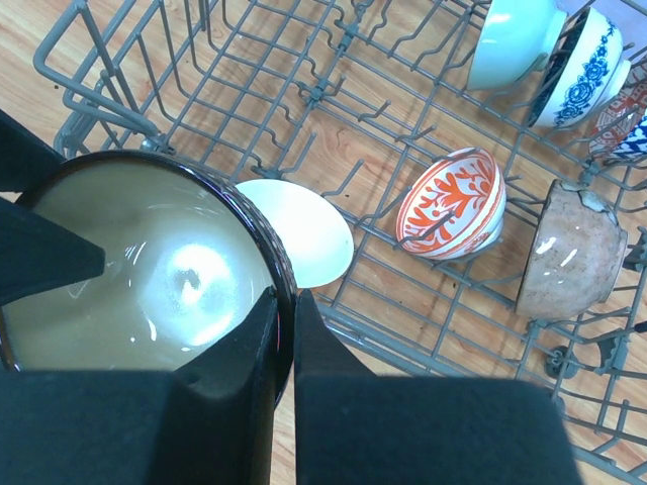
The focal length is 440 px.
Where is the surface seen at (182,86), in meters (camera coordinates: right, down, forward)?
(-0.149, -0.164, 0.450)

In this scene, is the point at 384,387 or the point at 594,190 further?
the point at 594,190

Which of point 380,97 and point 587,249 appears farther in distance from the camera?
point 380,97

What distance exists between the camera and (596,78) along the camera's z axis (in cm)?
39.9

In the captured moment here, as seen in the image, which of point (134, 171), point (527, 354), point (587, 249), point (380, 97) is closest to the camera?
point (134, 171)

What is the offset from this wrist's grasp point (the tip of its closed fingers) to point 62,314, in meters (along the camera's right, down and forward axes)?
(-0.090, 0.010, 0.016)

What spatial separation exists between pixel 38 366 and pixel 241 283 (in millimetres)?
81

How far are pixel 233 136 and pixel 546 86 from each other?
313mm

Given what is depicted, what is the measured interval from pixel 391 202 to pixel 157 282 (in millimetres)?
318

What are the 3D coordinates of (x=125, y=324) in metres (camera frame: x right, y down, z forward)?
(-0.083, 0.035, 0.179)

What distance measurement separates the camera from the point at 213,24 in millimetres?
470

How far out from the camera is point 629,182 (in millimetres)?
522

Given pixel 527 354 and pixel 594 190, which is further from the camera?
pixel 594 190

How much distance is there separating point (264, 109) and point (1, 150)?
1.083ft

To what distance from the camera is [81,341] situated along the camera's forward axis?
0.169m

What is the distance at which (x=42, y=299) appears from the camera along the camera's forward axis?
160mm

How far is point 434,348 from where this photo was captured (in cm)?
45.4

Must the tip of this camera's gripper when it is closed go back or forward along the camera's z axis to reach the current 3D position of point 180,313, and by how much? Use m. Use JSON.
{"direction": "forward", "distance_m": 0.034}

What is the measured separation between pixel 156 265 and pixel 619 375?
0.417 meters

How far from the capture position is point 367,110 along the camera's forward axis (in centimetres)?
49.1

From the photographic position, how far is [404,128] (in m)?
0.496

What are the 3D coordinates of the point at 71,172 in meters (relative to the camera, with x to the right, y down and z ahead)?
(-0.083, -0.023, 0.139)

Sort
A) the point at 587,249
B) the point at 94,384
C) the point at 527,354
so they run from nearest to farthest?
the point at 94,384, the point at 587,249, the point at 527,354

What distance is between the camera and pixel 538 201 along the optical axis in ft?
1.634

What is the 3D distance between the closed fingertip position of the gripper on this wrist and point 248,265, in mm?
31

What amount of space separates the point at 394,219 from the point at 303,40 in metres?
0.228

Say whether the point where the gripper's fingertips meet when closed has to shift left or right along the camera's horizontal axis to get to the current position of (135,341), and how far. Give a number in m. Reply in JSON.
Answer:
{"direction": "left", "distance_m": 0.067}
